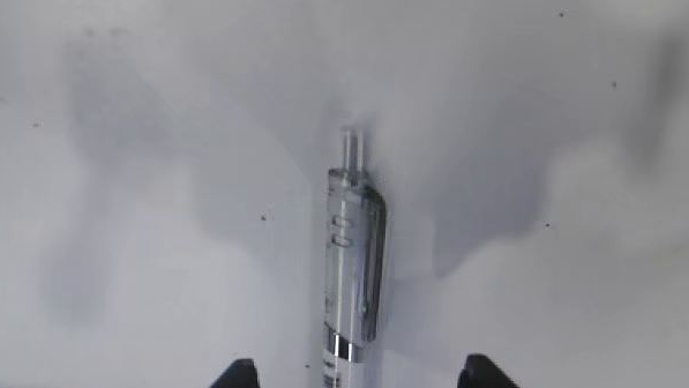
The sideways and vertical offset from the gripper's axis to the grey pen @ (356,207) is 0.1 cm right and 2.4 cm up.
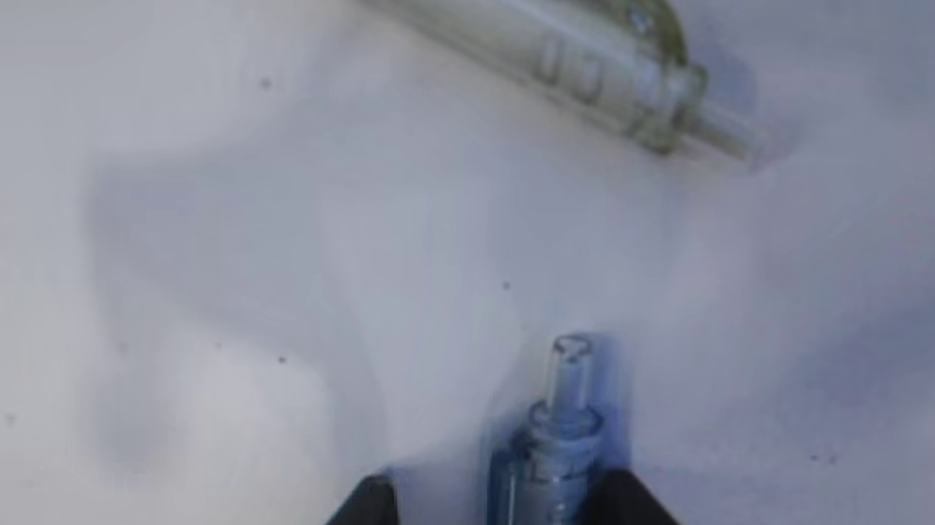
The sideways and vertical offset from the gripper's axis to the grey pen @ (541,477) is 0.7 cm right and 1.0 cm up.
